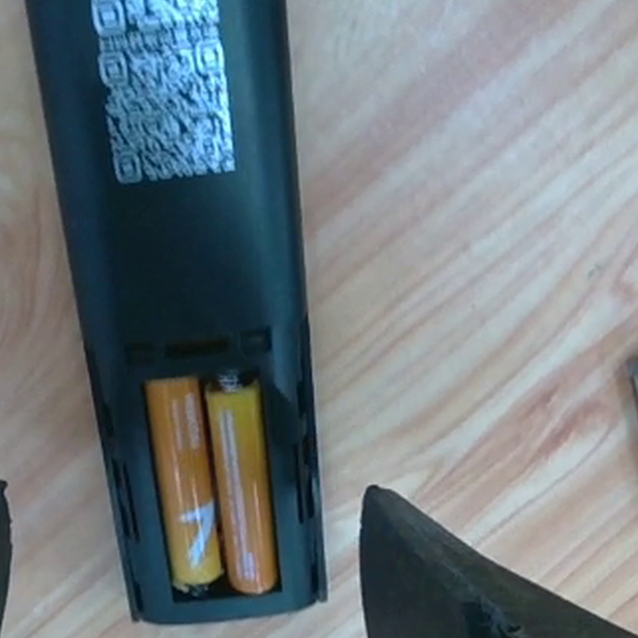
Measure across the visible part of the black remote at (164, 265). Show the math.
Physical size ≈ 3.8 cm
Opposite edges: (71, 273), (303, 255)
Size in the image = √((303 - 71)² + (273 - 255)²) = 233 px
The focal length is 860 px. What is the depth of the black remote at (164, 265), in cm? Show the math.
Distance from the camera = focal length × physical size / size in the image = 860 × 3.8 / 233 = 14.0 cm
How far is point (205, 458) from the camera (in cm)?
15.5
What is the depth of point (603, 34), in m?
0.142
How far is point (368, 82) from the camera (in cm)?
14.4
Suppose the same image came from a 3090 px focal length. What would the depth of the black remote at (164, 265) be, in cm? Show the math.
Distance from the camera = focal length × physical size / size in the image = 3090 × 3.8 / 233 = 50.4 cm
